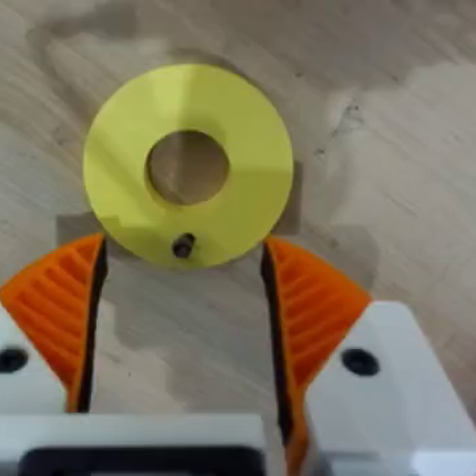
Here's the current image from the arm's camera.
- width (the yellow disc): 90 millimeters.
